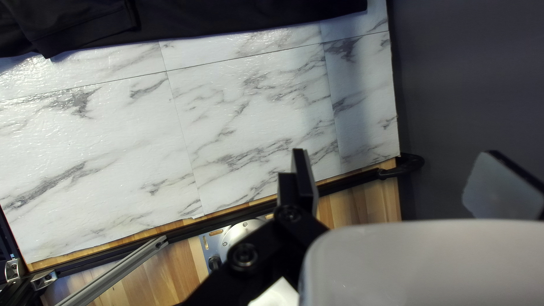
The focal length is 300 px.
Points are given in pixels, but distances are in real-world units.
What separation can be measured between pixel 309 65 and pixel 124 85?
340 millimetres

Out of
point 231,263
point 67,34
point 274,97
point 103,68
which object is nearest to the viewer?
point 231,263

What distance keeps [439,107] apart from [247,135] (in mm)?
392

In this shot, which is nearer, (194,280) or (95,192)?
(95,192)

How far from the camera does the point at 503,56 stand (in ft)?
1.566

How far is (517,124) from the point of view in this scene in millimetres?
484

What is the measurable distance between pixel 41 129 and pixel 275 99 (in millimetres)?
399

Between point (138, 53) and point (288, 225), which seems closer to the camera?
point (288, 225)

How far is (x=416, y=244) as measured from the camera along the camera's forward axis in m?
0.074

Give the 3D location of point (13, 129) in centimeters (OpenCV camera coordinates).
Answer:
(-39.4, -4.0, 46.9)

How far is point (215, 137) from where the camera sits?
0.561 metres

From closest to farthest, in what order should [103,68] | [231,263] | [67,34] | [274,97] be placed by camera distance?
[231,263] → [67,34] → [103,68] → [274,97]

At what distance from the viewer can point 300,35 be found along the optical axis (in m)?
0.574

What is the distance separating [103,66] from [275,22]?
306 millimetres

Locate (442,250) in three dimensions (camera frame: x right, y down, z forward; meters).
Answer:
(0.043, 0.023, 0.072)

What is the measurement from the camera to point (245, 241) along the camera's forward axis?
10.1 cm

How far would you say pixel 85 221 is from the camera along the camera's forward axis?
1.712 feet

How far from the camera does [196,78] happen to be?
0.534 m

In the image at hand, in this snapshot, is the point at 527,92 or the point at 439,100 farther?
the point at 439,100

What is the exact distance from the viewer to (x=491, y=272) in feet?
0.217

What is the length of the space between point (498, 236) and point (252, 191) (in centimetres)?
53.4

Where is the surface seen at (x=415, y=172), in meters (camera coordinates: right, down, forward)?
(0.357, 0.040, 0.700)
